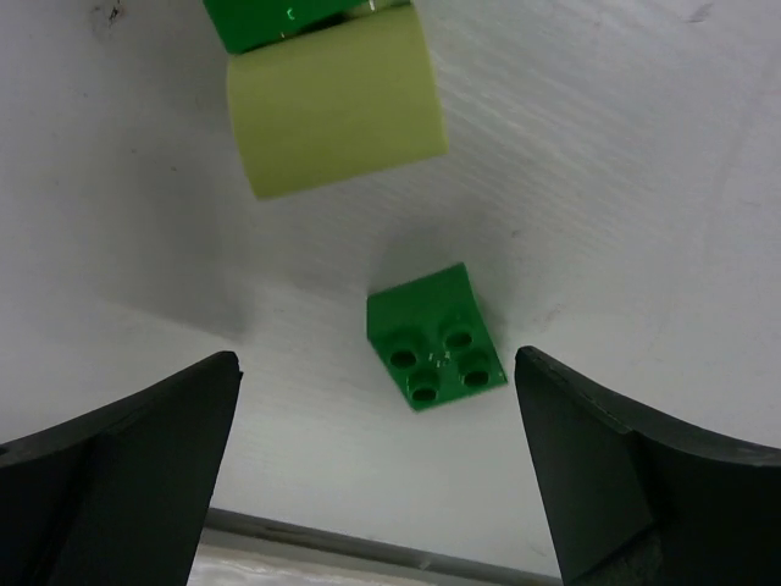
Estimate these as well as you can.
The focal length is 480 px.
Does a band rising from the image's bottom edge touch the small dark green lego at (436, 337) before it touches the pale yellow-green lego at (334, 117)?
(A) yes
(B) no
A
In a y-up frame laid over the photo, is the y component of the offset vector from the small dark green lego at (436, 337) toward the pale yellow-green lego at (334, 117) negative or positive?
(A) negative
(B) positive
B
